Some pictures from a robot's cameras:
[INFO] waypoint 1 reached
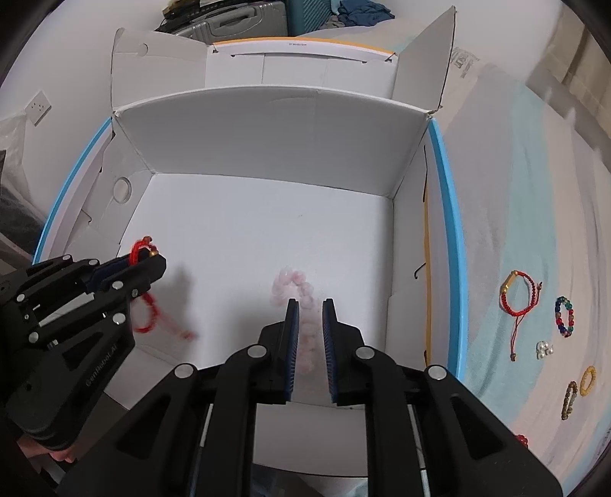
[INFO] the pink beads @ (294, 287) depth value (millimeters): 214
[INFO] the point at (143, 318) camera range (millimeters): 196
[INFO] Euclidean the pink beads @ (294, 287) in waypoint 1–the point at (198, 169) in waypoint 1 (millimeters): 191
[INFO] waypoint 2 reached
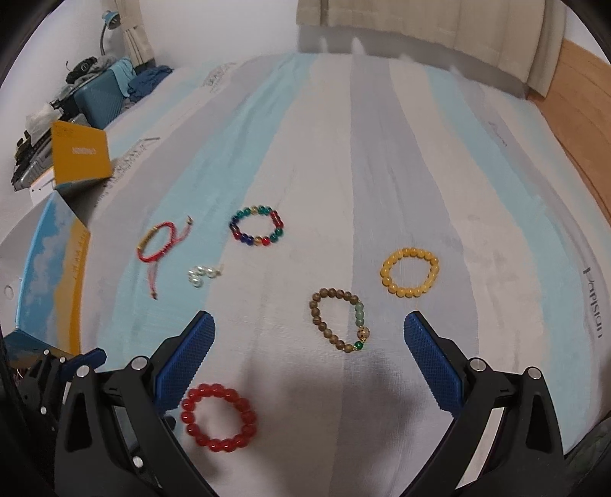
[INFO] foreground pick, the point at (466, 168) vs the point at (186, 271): point at (186, 271)
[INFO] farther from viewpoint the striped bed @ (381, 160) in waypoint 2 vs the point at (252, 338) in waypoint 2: striped bed @ (381, 160) in waypoint 2
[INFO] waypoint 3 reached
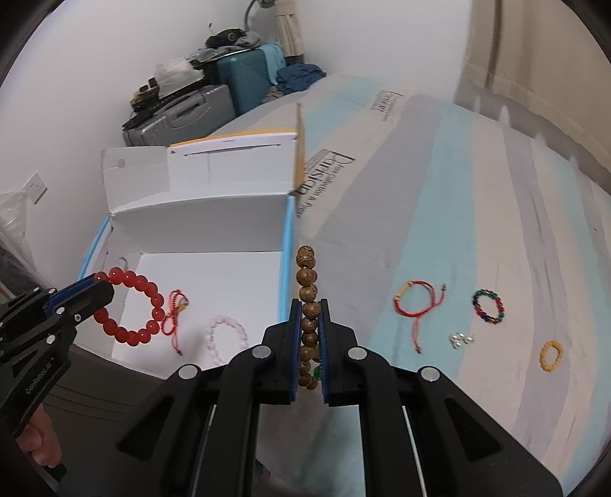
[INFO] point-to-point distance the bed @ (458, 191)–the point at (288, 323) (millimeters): 557
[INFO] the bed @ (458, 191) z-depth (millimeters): 480
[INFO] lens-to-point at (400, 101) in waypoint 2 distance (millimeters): 534
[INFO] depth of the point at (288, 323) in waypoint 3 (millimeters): 98
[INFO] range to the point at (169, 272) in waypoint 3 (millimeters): 369
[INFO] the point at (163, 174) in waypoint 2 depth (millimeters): 359
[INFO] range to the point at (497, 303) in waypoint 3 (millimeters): 300
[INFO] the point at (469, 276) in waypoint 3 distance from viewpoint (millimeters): 339
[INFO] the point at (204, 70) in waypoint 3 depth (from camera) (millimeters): 715
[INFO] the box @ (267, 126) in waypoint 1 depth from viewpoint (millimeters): 193
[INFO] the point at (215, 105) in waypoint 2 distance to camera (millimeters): 545
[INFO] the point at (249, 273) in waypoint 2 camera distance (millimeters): 245
